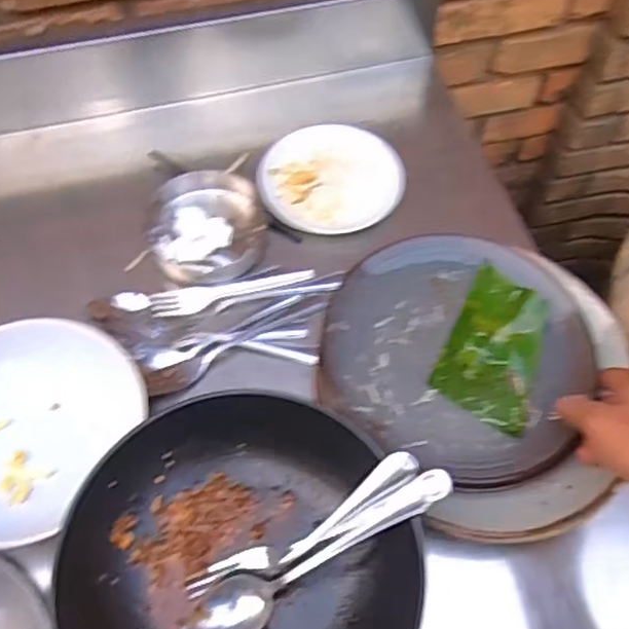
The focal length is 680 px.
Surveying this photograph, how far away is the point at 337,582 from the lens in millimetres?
486

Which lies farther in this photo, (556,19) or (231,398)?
(556,19)

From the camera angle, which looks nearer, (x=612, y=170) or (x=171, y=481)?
(x=171, y=481)

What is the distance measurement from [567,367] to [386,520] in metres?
0.21

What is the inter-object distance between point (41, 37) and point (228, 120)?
219 mm

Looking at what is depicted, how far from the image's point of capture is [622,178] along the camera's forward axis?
109.3 cm

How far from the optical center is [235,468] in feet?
1.70

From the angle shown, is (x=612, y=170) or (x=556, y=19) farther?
(x=612, y=170)

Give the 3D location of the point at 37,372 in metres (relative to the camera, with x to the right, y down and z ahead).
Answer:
(-0.232, 0.049, 0.571)

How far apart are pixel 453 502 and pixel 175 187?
384 millimetres

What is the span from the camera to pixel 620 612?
529 mm

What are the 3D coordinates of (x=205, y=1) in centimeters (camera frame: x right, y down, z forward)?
(-11.5, -33.0, 71.4)

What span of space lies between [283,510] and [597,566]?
10.49 inches

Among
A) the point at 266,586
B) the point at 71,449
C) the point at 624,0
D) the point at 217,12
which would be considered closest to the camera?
the point at 266,586

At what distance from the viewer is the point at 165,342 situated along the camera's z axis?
620mm

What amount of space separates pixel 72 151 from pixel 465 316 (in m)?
0.48

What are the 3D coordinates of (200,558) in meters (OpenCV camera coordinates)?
(-0.082, 0.177, 0.494)

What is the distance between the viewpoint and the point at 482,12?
0.83m

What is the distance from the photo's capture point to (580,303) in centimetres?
58.1

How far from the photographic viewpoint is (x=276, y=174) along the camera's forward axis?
0.71m

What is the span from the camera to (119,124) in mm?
788

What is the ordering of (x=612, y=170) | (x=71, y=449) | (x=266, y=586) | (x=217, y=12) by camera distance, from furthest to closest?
(x=612, y=170) → (x=217, y=12) → (x=71, y=449) → (x=266, y=586)

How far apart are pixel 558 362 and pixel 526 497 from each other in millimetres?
115
